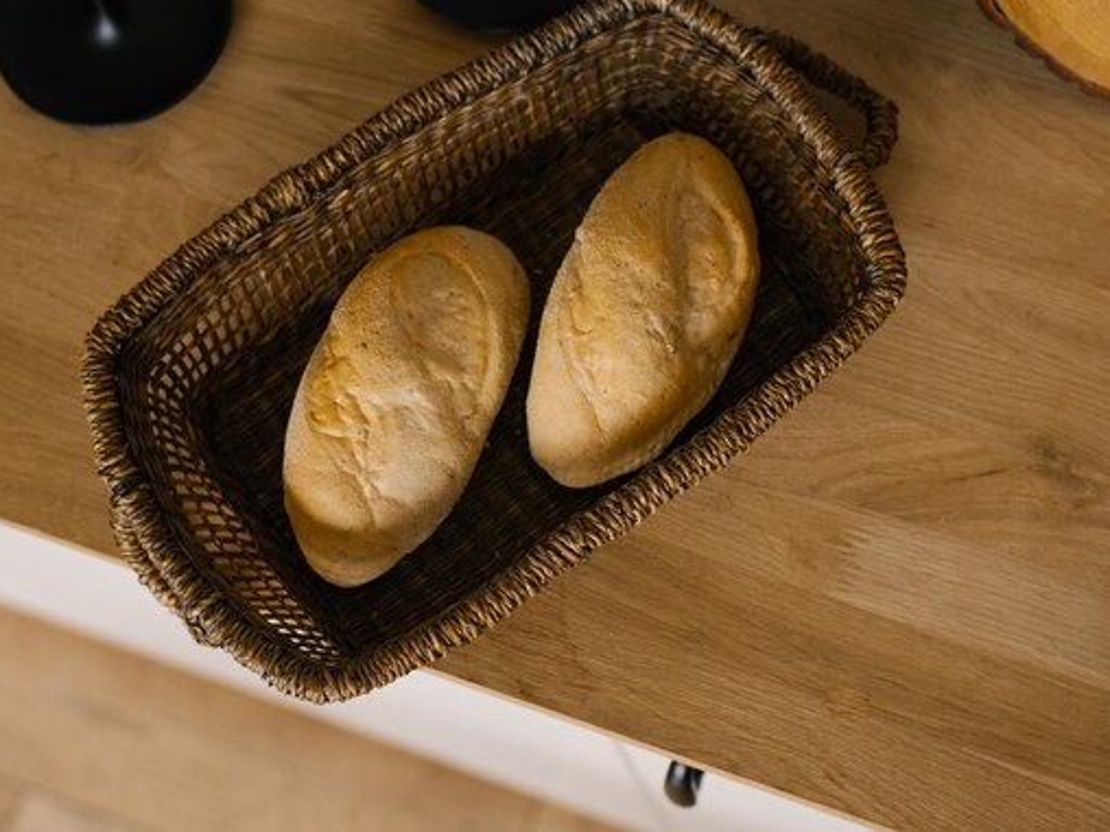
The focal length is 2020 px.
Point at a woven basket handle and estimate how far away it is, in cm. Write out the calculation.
Location: (846, 92)
Edge pixels: (763, 29), (894, 143)
Apparent size = sqrt((894 - 763)**2 + (143 - 29)**2) = 174 px
Actual size ~ 8.1 cm
Depth = focal length * actual size / apparent size = 2020 * 8.1 / 174 = 94.0 cm
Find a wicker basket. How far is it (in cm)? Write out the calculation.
Location: (523, 191)
Edge pixels: (130, 557), (844, 73)
Apparent size = sqrt((844 - 130)**2 + (557 - 73)**2) = 863 px
Actual size ~ 39.8 cm
Depth = focal length * actual size / apparent size = 2020 * 39.8 / 863 = 93.2 cm
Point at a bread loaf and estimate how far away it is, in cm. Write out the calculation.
Location: (403, 398)
Edge pixels: (324, 577), (477, 232)
Apparent size = sqrt((477 - 324)**2 + (577 - 232)**2) = 377 px
Actual size ~ 17.0 cm
Depth = focal length * actual size / apparent size = 2020 * 17.0 / 377 = 91.1 cm
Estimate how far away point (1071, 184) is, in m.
0.99
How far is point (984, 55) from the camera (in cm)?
101.7
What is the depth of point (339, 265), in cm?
96.6
